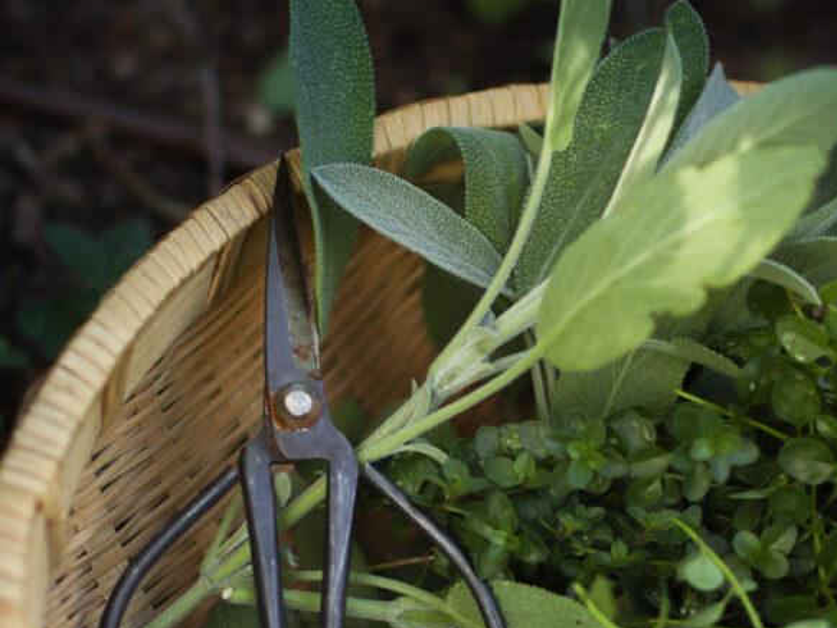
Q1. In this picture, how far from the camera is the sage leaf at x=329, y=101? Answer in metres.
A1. Approx. 0.55 m

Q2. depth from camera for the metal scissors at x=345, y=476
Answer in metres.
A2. Approx. 0.55 m

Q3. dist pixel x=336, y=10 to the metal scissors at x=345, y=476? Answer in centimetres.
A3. Approx. 11 cm

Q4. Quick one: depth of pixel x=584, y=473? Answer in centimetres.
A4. Approx. 53 cm

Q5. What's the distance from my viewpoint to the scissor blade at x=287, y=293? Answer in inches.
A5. Approx. 22 in

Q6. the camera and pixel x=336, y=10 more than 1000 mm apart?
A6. No

